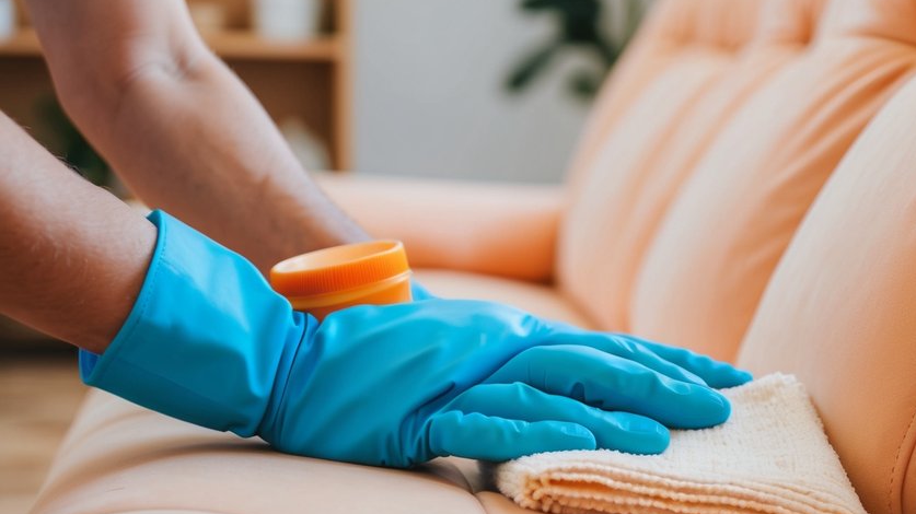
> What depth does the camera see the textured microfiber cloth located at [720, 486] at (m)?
It's about 0.809m away.
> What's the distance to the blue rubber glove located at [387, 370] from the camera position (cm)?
Depth: 85.9cm.
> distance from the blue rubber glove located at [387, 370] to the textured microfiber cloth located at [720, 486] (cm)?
Just about 15.2cm.
